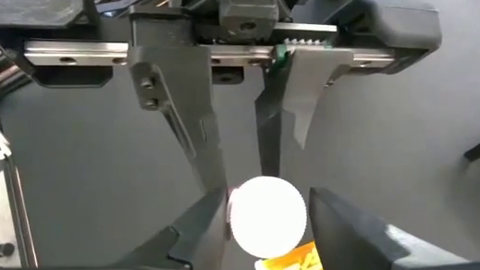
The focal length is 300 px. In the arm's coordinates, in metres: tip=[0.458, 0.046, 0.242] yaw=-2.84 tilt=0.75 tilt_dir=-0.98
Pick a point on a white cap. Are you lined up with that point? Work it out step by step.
White cap: pixel (267, 203)
Spot straight below the gripper: (275, 204)
Error right in the picture ≈ 0.001 m
Error up in the picture ≈ -0.003 m
Picture right, in the arm's axes = (cos(yaw), sin(yaw)) = (cos(-2.84), sin(-2.84)) = (-0.955, -0.297)
Picture up, in the arm's axes = (-sin(yaw), cos(yaw)) = (0.297, -0.955)
Move = error right × picture right + error up × picture up = 0.001 × (-0.955, -0.297) + (-0.003) × (0.297, -0.955) = (-0.002, 0.003) m
Target = tip + move = (0.458, 0.046) + (-0.002, 0.003) = (0.456, 0.049) m
Length of the move = √((-0.002)² + 0.003²) = 0.004 m
Lined up (within 0.02 m)? 0.004 < 0.02, so yes
